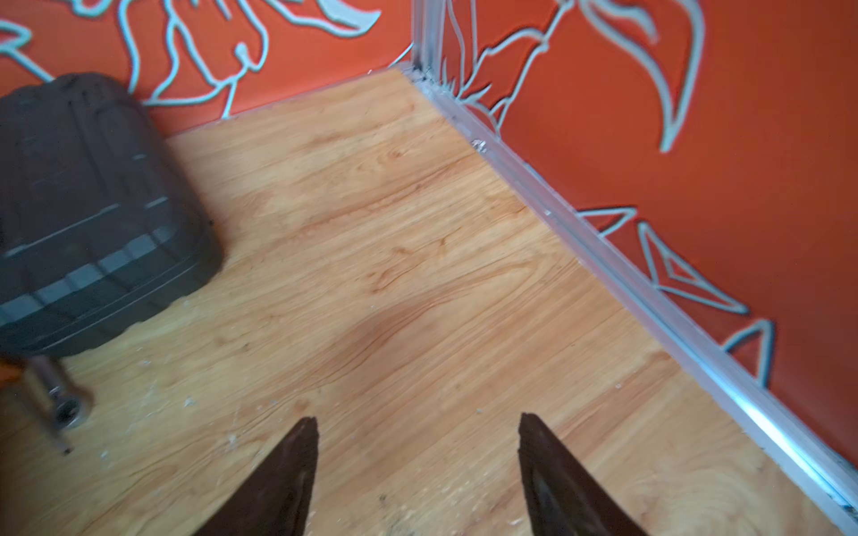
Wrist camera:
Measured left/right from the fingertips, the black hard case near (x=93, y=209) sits 23.1 cm to the left.
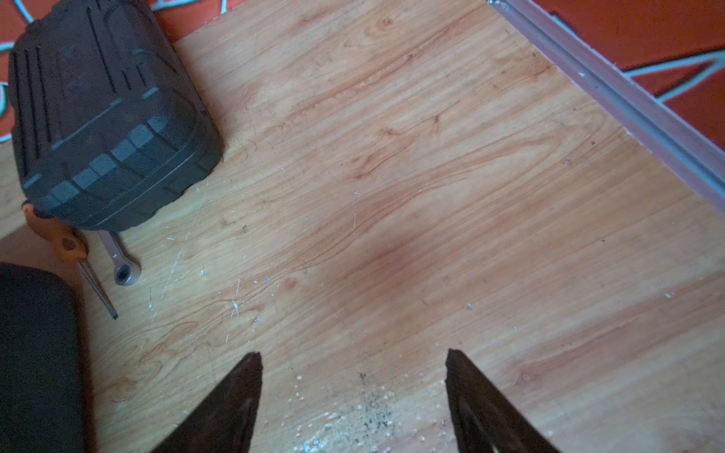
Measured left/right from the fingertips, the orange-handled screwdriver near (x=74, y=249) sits 26.1 cm to the left.
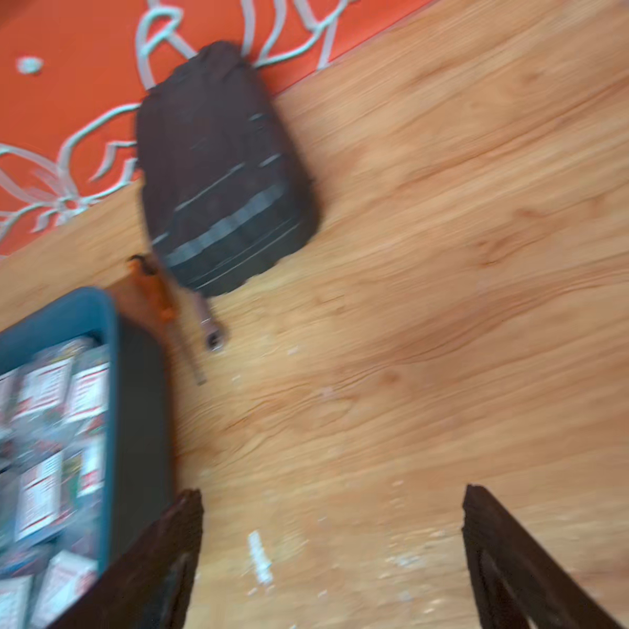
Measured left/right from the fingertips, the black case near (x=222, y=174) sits 9.0 cm to the left.
